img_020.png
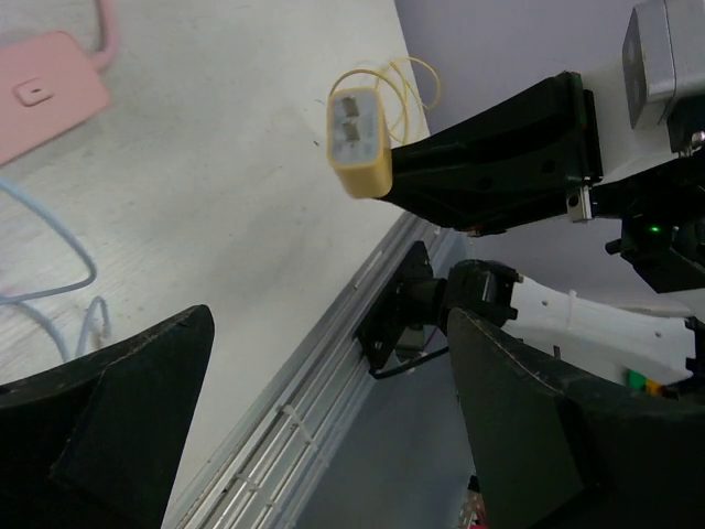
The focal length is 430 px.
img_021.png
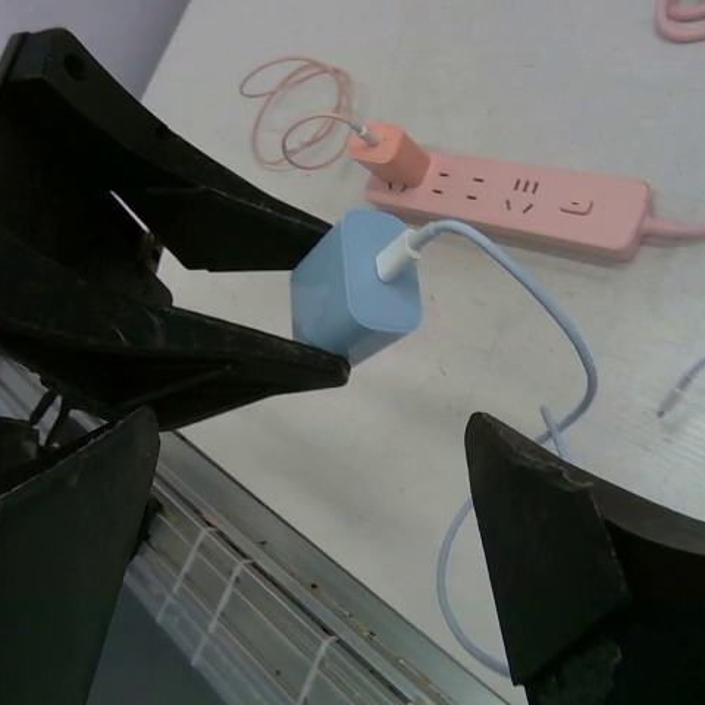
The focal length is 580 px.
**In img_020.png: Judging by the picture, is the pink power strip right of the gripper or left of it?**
left

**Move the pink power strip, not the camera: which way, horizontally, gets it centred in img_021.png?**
left

